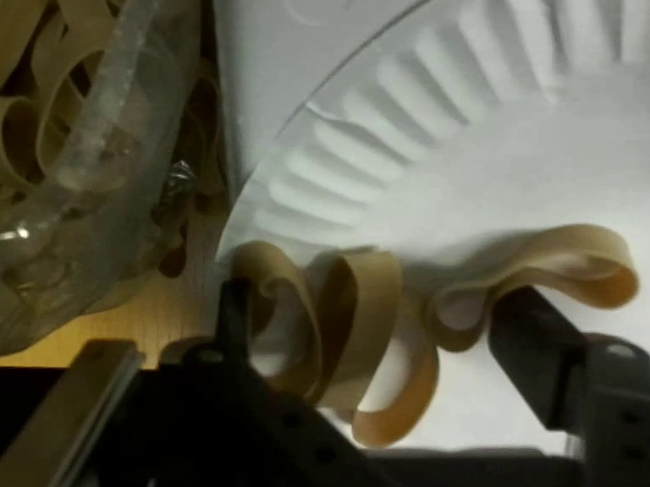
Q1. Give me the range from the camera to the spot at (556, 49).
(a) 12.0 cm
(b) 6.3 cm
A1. (a)

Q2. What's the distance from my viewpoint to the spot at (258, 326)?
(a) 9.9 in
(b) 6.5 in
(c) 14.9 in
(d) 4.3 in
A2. (b)

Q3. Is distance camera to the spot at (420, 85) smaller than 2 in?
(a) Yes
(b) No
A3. (b)

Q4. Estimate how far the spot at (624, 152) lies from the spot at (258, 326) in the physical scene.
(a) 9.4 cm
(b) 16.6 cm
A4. (a)

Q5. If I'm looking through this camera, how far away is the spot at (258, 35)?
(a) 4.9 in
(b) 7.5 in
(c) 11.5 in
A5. (a)

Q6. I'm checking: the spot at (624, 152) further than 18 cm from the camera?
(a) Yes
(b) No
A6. (b)

